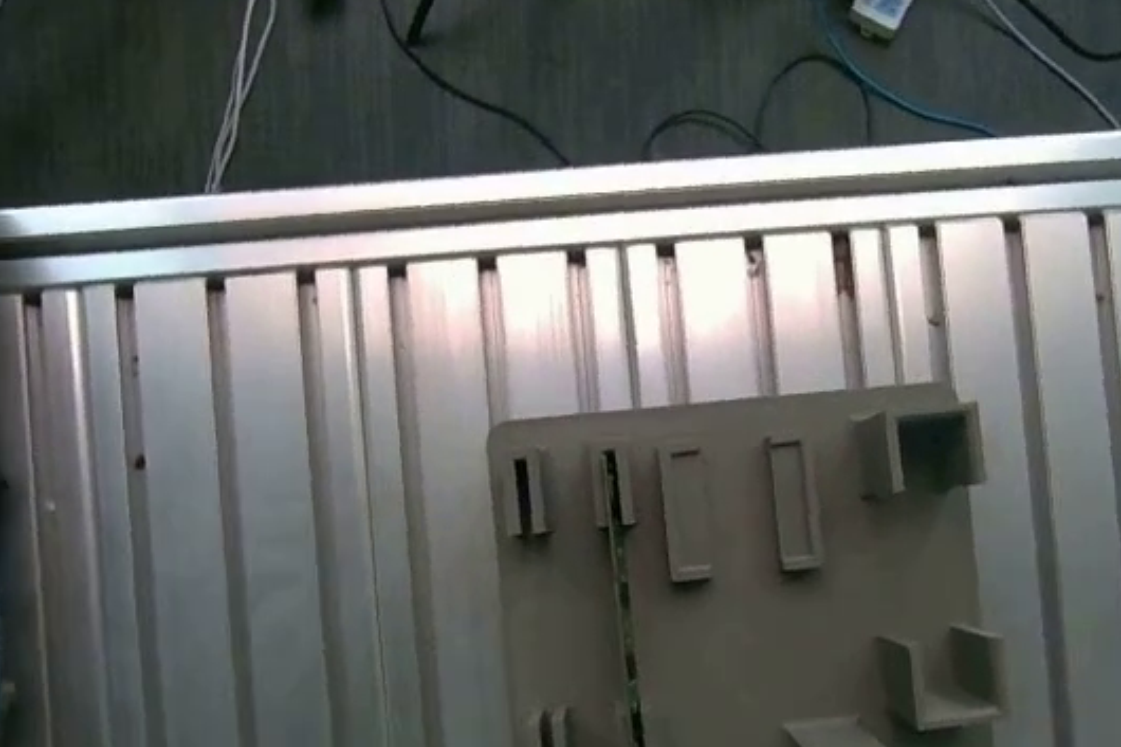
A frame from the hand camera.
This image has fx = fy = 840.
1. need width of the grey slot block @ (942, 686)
Somewhere near 47 mm.
